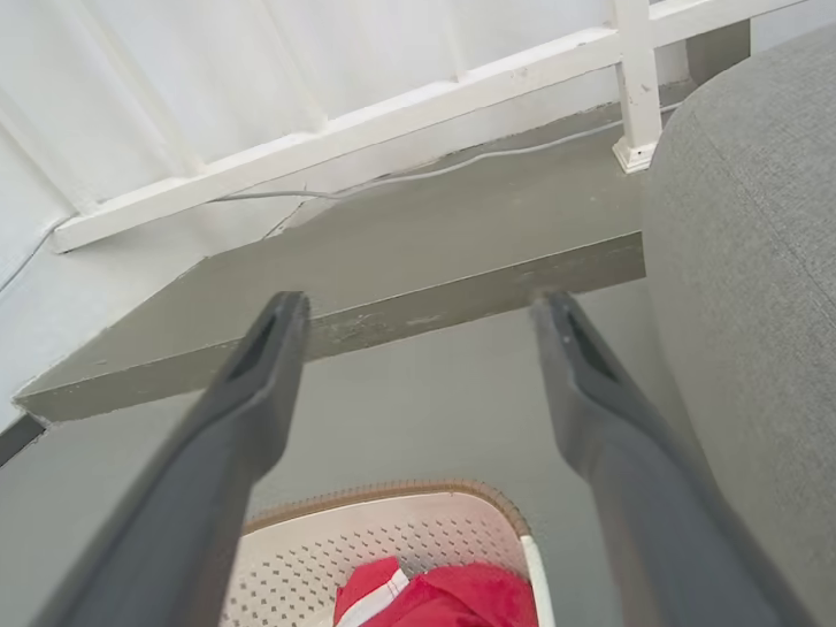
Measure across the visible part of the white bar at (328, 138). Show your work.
Actual span ≈ 80.3 cm
Endpoints: (55, 232), (620, 39)
Apparent span = √((620 − 55)² + (232 − 39)²) = 597 px
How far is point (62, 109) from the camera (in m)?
0.795
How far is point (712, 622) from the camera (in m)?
0.054
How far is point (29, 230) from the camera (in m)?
0.808
